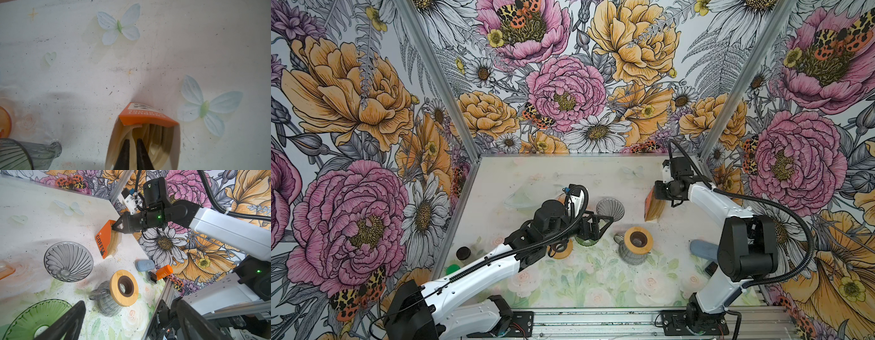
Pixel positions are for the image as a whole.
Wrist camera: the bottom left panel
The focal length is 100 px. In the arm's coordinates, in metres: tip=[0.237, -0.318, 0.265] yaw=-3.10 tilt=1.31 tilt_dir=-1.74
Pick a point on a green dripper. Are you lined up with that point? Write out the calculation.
Green dripper: pixel (29, 315)
Going straight down, the gripper lands at: (67, 335)
Gap right in the image ≈ -0.085 m
Gap up in the image ≈ 0.015 m
Image right, in the arm's axes = (cos(yaw), sin(yaw)) = (cos(-3.10), sin(-3.10)) = (-0.999, -0.042)
Image up, in the arm's axes = (-sin(yaw), cos(yaw)) = (0.042, -0.999)
Move = gap right × image right + gap up × image up = -0.085 × (-0.999, -0.042) + 0.015 × (0.042, -0.999) = (0.086, -0.011) m
Target = tip + move = (0.237, -0.318) + (0.086, -0.011) = (0.323, -0.329) m
Length of the move = √(0.086² + (-0.011)²) = 0.087 m
Lined up (within 0.02 m)? 0.087 ≥ 0.02, so no
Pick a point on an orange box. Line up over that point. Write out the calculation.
Orange box: pixel (103, 239)
Going straight down, the gripper lands at: (67, 335)
Gap right in the image ≈ 0.004 m
Gap up in the image ≈ 0.292 m
Image right, in the arm's axes = (cos(yaw), sin(yaw)) = (cos(-3.10), sin(-3.10)) = (-0.999, -0.042)
Image up, in the arm's axes = (-sin(yaw), cos(yaw)) = (0.042, -0.999)
Move = gap right × image right + gap up × image up = 0.004 × (-0.999, -0.042) + 0.292 × (0.042, -0.999) = (0.008, -0.292) m
Target = tip + move = (0.237, -0.318) + (0.008, -0.292) = (0.245, -0.610) m
Length of the move = √(0.008² + (-0.292)²) = 0.292 m
Lined up to begin with (within 0.02 m)? 0.292 ≥ 0.02, so no
